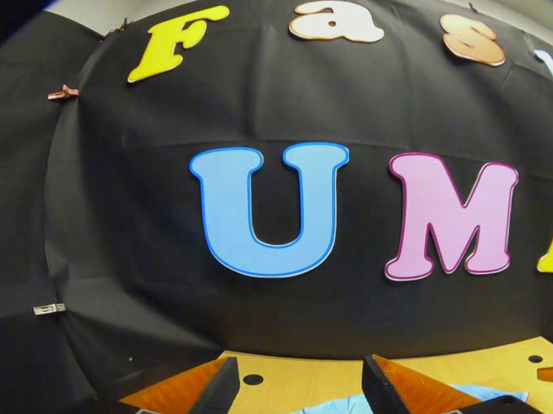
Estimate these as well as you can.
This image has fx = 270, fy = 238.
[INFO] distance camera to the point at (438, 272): 19 inches.
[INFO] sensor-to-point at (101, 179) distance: 24 inches.
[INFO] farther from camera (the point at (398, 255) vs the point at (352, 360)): The point at (352, 360).
